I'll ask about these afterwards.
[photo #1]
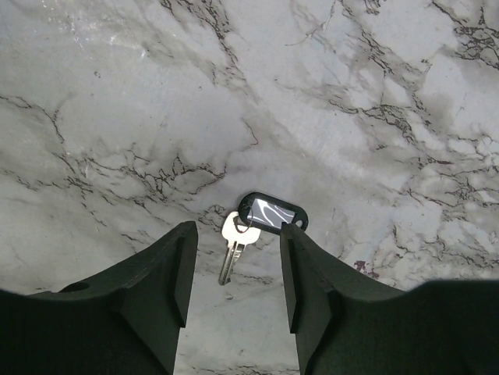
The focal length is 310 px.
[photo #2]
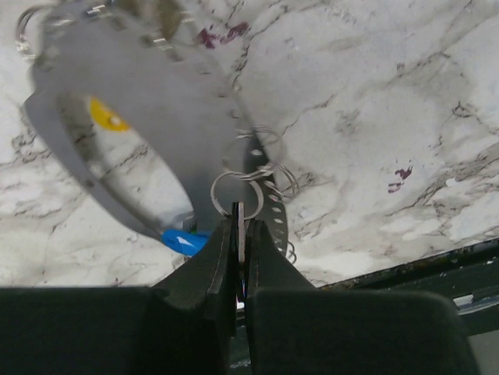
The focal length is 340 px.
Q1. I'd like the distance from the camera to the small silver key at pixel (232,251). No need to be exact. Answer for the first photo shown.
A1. From the lens, the small silver key at pixel (232,251) is about 199 millimetres away.

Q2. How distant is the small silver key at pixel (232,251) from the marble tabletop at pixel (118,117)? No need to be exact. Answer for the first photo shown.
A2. The straight-line distance between the marble tabletop at pixel (118,117) and the small silver key at pixel (232,251) is 105 millimetres.

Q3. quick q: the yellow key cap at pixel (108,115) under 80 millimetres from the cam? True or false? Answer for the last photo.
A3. False.

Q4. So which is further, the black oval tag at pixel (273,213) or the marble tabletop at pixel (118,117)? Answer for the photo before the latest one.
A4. Of the black oval tag at pixel (273,213) and the marble tabletop at pixel (118,117), the one with the larger depth is the black oval tag.

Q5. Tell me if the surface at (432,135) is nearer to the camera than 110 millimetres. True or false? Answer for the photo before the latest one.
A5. False.

